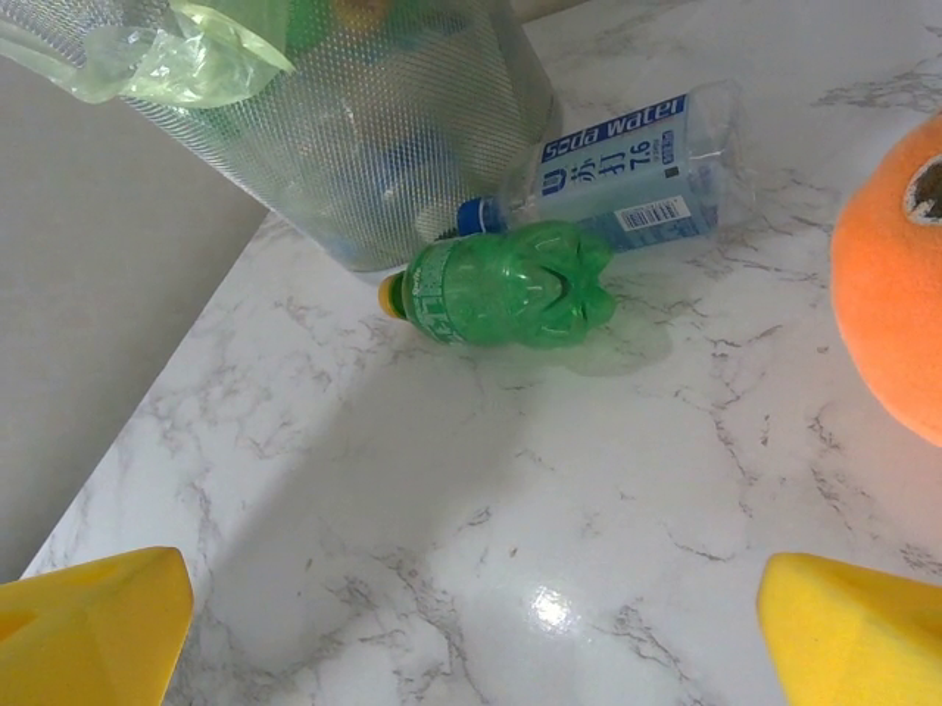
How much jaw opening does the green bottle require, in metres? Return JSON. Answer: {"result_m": 0.053}
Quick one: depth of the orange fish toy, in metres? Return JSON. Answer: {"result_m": 0.146}
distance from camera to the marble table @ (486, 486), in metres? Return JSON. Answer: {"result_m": 0.287}
